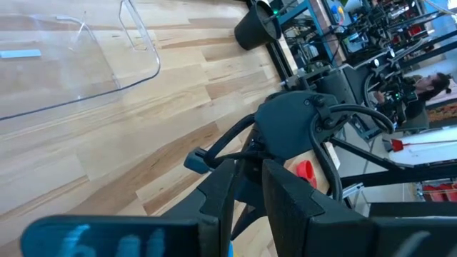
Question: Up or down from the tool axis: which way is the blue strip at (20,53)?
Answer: Shift up.

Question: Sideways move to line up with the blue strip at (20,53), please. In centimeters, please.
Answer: 28.5 centimeters left, approximately.

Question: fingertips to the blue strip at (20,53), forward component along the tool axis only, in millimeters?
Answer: Looks like 218 millimeters.

